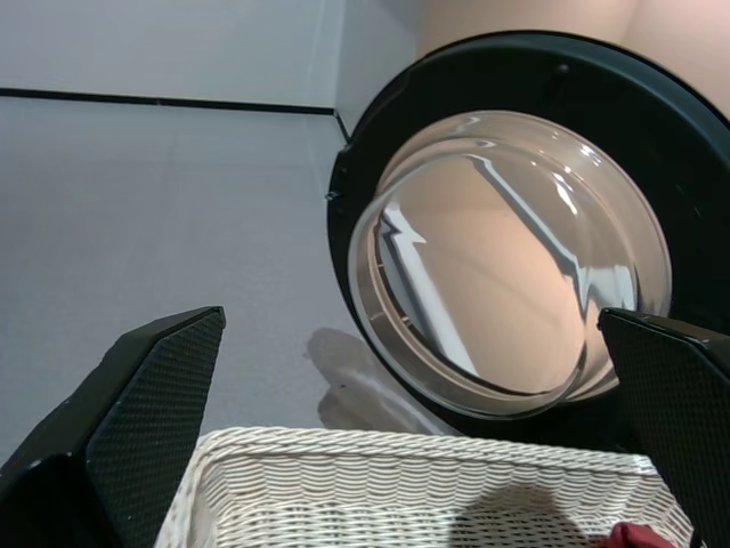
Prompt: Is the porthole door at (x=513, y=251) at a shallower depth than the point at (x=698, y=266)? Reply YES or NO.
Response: NO

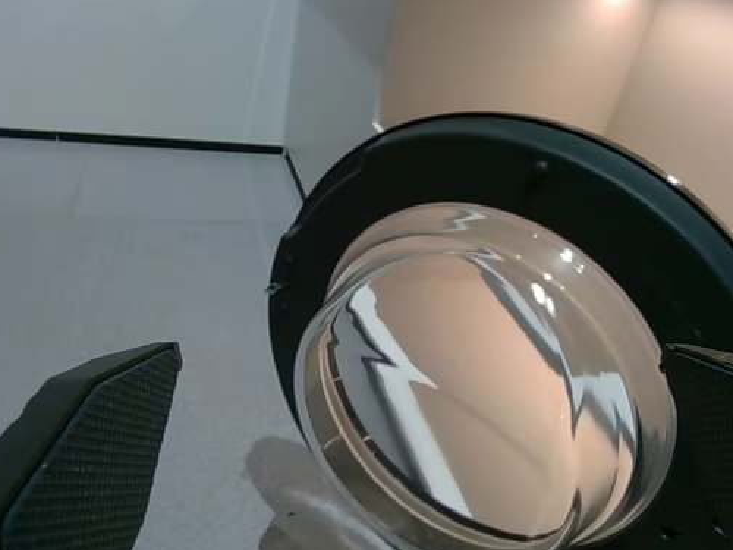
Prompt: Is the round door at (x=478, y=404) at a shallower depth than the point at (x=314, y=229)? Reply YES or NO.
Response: YES

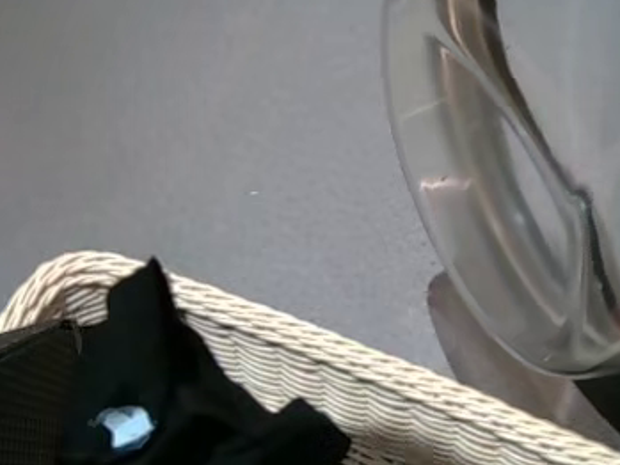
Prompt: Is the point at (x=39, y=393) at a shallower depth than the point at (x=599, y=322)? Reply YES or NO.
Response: YES

